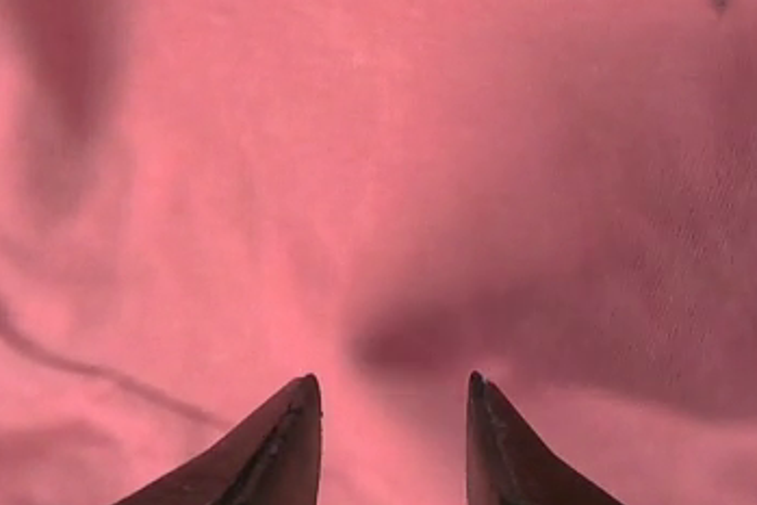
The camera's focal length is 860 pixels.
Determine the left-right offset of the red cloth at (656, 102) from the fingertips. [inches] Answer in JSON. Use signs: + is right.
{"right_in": 1.6}

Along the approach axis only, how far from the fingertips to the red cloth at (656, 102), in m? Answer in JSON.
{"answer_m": 0.026}

